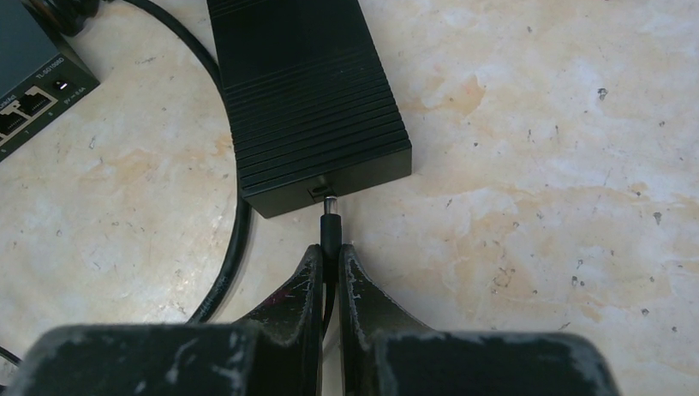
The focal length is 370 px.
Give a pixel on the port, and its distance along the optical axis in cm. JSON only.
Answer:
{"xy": [318, 189], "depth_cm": 14.7}

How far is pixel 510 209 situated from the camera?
0.151 meters

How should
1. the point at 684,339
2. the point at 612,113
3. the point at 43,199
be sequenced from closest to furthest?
the point at 684,339 < the point at 612,113 < the point at 43,199

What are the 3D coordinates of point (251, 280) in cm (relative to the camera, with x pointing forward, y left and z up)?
(15.4, 4.1, -3.5)

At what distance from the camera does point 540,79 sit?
0.547 feet

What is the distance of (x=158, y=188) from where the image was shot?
172 mm

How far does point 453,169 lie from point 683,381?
0.107 meters

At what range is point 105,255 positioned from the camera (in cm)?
16.5

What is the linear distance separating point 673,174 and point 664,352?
6.9cm

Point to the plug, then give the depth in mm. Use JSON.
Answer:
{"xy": [330, 224], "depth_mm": 144}

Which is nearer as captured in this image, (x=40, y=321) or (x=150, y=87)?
(x=40, y=321)

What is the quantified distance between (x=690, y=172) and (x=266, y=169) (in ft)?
0.546

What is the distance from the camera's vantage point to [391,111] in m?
0.141

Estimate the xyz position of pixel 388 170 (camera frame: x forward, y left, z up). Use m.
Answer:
(0.147, -0.015, 0.011)

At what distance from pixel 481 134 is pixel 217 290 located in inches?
5.14

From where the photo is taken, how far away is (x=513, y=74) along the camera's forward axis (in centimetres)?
16.9

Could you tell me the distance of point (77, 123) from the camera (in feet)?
0.621

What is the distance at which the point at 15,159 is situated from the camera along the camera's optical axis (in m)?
0.187

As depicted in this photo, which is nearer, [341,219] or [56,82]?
[341,219]
